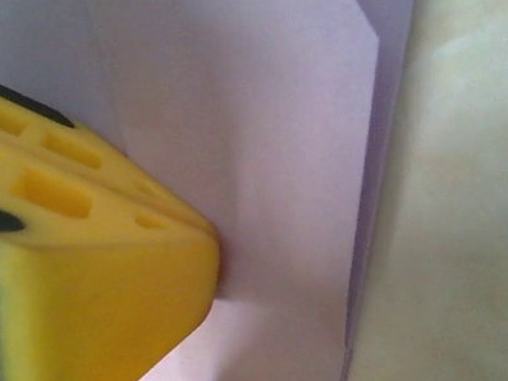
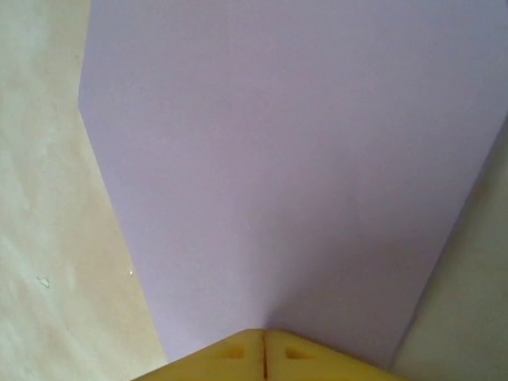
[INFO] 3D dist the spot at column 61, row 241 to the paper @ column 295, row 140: 9.1 cm.
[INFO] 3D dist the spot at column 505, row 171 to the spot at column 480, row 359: 3.0 cm.
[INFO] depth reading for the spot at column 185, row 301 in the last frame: 10.8 cm.
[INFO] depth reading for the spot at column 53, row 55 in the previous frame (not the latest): 10.0 cm.
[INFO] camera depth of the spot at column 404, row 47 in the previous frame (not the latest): 6.3 cm.
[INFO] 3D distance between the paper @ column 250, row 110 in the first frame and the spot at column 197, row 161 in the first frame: 1.3 cm.
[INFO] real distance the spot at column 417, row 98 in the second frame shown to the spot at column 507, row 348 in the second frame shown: 4.1 cm.
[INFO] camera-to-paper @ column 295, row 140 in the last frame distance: 8.2 cm.
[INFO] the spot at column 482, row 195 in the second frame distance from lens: 6.5 cm.
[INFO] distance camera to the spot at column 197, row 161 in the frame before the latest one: 8.4 cm.
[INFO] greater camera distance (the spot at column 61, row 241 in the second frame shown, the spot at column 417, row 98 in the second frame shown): The spot at column 61, row 241 in the second frame shown.
